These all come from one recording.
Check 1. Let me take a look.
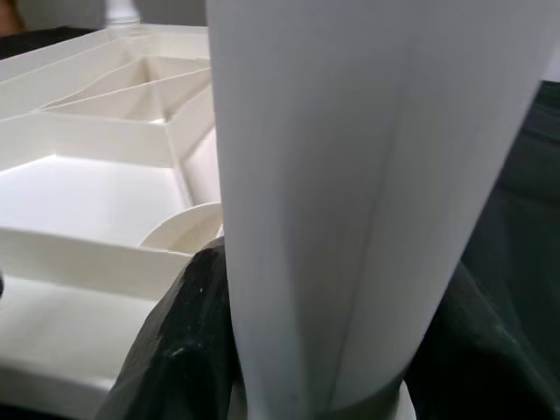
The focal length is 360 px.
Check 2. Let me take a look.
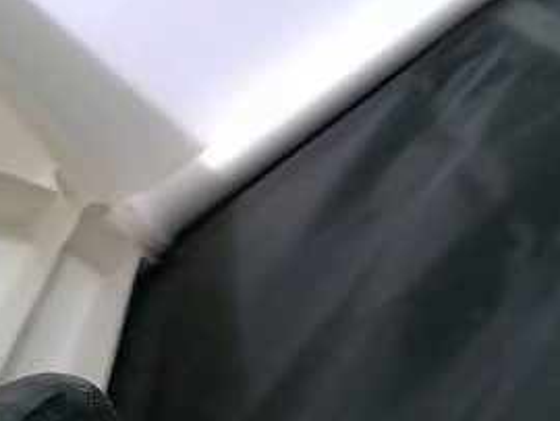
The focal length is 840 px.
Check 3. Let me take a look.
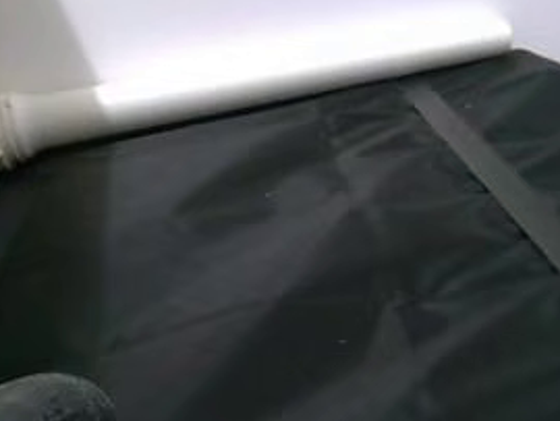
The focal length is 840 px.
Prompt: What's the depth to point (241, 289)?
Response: About 39.9 cm.

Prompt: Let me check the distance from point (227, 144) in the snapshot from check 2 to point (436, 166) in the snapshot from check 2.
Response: Straight line: 22.4 cm.

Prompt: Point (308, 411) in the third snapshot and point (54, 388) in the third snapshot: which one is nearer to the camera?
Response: That would be point (54, 388) in the third snapshot.

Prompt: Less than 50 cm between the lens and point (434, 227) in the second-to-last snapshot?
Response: yes

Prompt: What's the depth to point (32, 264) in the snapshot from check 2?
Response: I'd estimate 50.3 cm.

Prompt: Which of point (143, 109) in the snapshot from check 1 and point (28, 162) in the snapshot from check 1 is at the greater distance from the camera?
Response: Point (143, 109) in the snapshot from check 1, it's more distant.

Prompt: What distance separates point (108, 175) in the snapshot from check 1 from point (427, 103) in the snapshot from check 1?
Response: I get 22.3 cm.

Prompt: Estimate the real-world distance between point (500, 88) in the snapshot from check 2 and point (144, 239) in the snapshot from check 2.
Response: Close to 28.4 cm.

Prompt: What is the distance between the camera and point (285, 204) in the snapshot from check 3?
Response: Looks like 48.5 cm.

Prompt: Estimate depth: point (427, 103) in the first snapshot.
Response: It's 4.6 cm away.

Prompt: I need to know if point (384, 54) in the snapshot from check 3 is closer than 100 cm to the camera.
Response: yes

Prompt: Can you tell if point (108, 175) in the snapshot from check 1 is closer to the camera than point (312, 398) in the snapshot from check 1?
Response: no

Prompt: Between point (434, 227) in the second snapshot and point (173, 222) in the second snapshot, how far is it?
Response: I get 28.7 cm.

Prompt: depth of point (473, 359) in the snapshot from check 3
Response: About 31.6 cm from the camera.

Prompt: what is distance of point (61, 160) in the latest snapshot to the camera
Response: Around 61.4 cm.

